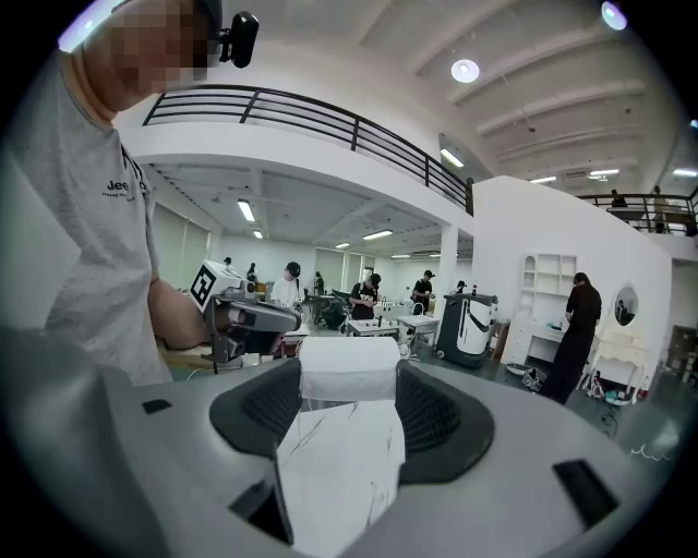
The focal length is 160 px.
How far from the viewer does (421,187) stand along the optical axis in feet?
7.417

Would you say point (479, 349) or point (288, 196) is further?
point (288, 196)

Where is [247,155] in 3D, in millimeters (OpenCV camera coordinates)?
(-1081, -1303, 1282)

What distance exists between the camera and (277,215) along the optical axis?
12.299 feet

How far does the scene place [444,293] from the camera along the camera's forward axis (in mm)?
2758

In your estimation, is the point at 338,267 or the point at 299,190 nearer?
the point at 299,190

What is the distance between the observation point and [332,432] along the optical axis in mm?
364

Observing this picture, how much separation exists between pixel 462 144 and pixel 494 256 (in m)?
3.056

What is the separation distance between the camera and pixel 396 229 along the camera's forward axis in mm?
4227

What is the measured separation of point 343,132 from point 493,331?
3.849m

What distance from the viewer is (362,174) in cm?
185.3

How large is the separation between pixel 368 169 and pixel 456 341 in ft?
8.790

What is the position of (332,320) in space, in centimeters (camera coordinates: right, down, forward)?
(-48.4, 98.7, 398.8)

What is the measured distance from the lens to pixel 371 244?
5.796 metres

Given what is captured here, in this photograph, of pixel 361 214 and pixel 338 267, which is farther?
pixel 338 267

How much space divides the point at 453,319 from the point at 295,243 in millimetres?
5797

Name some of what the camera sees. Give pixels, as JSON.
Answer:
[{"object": "white rectangular block", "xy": [347, 376]}]

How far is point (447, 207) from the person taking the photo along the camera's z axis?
256.6 cm
